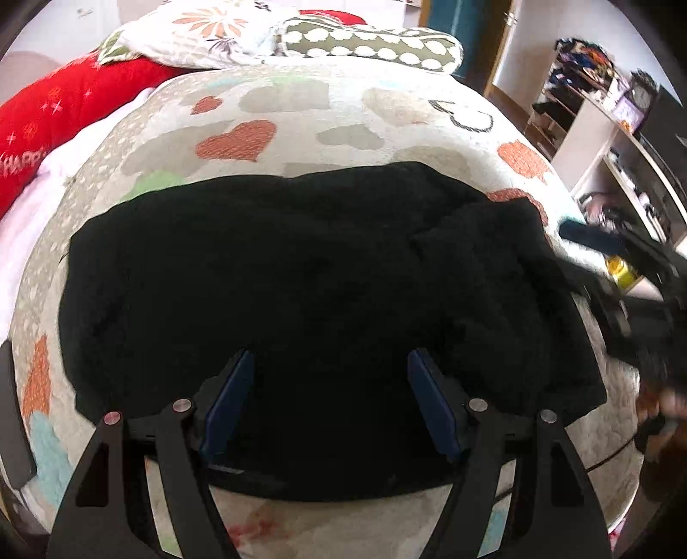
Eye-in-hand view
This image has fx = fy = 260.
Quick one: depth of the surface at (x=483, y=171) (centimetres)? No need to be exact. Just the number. 22
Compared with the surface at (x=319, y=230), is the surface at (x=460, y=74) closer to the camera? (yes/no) no
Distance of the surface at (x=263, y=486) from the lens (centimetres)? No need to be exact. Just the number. 10
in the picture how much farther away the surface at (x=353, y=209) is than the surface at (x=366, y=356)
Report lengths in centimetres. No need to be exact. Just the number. 4
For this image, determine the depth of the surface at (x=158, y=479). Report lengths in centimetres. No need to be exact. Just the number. 9
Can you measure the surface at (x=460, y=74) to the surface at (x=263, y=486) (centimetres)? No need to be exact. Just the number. 341
